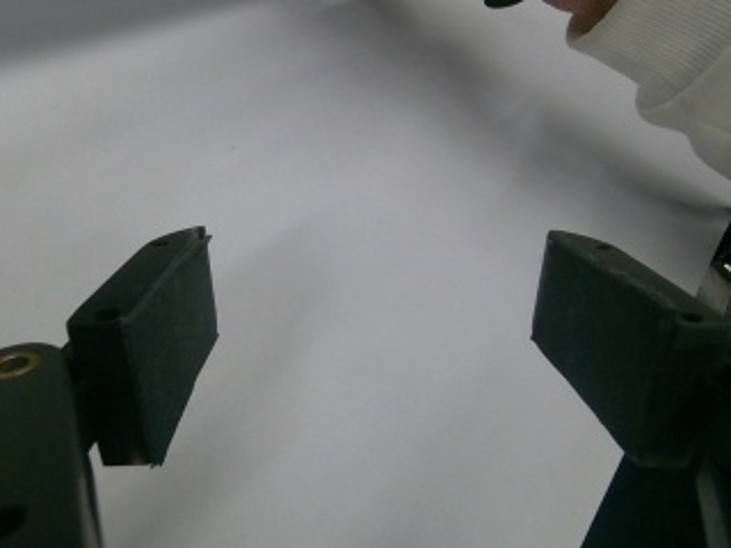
- depth order the point at <553, 85> vs the desk near <339, 172> - farther: The point at <553, 85>
- the point at <716, 231> camera range: 33.4 cm
- camera range gap the point at <330, 115> over the point at <65, 110>: 5.7 cm
- viewer distance to the point at <697, 329>: 7.4 cm
